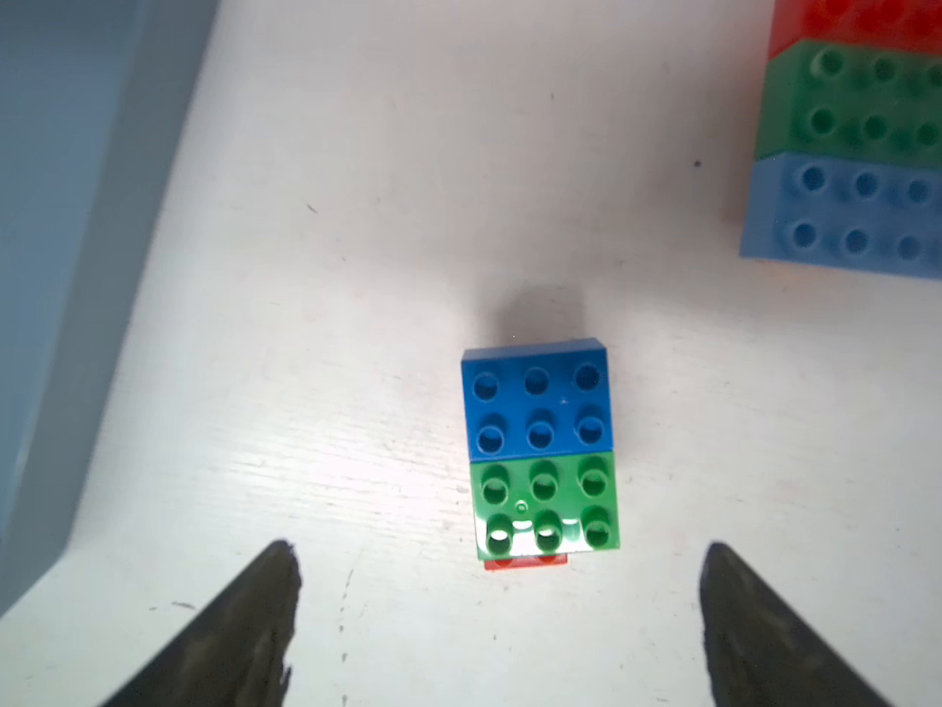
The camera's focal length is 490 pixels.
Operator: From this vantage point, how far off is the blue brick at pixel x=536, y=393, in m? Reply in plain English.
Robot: The blue brick at pixel x=536, y=393 is at a depth of 0.156 m.
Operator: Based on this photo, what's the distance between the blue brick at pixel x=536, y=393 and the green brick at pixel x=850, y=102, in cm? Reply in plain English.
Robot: The distance of the blue brick at pixel x=536, y=393 from the green brick at pixel x=850, y=102 is about 12.8 cm.
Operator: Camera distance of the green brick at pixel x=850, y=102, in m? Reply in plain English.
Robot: From the viewpoint of this photo, the green brick at pixel x=850, y=102 is 0.150 m away.
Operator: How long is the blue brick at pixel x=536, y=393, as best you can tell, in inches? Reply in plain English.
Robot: The estimate for the length of the blue brick at pixel x=536, y=393 is 1.8 in.
